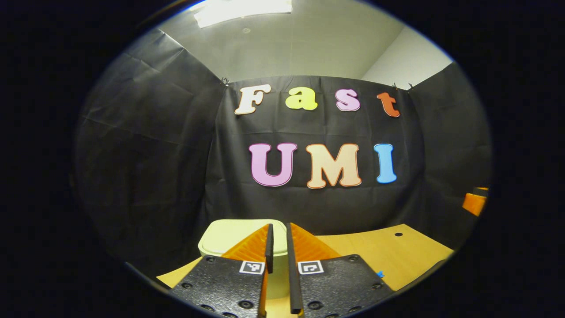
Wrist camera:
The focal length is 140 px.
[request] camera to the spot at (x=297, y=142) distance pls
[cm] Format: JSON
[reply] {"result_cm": 84.7}
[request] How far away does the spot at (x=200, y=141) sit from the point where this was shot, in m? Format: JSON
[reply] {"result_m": 0.794}
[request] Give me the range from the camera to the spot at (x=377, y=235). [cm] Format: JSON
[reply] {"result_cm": 53.6}
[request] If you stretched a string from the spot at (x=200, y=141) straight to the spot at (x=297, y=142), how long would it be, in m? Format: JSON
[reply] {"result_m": 0.634}
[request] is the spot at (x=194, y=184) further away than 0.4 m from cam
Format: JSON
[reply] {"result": true}
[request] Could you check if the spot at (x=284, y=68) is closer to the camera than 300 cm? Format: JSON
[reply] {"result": true}
